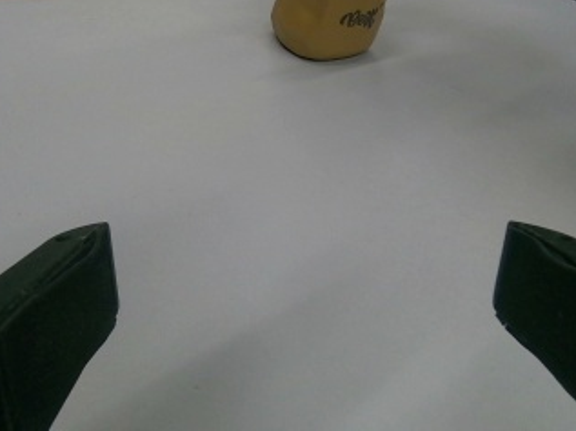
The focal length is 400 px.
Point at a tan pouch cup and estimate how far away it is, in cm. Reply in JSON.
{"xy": [326, 24], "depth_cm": 27.7}
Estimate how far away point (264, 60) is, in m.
0.292
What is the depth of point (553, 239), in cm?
7.9
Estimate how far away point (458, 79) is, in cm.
31.1
